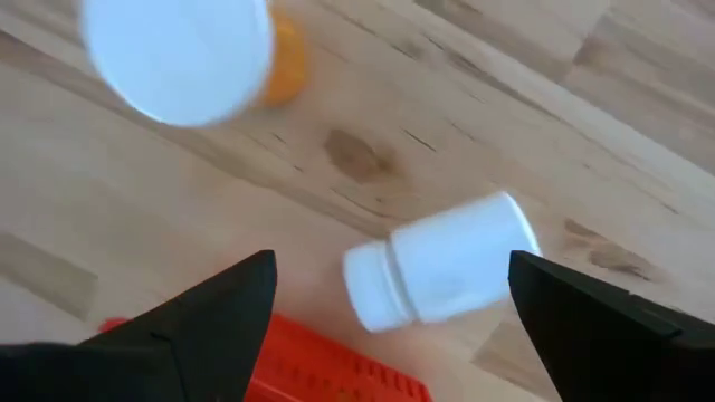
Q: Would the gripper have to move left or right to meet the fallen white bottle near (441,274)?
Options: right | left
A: right
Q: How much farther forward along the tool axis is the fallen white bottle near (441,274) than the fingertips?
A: 2.0 centimeters
